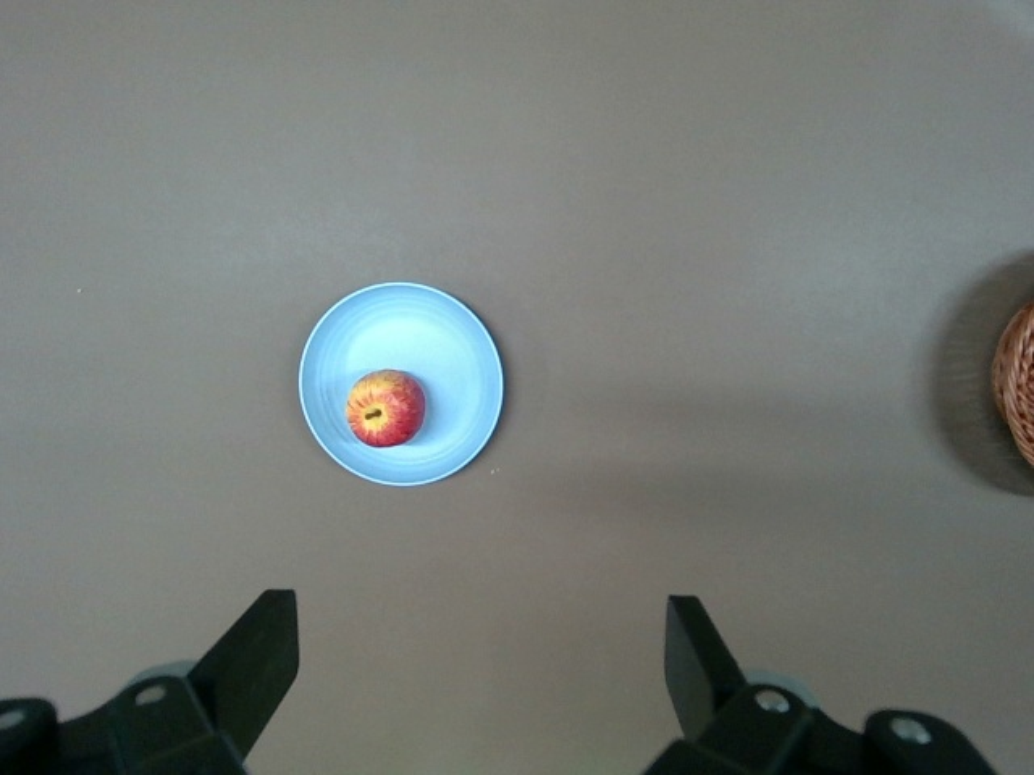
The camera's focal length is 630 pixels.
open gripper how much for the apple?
around 7.1 cm
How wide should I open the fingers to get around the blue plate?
around 19.8 cm
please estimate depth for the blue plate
around 62.0 cm
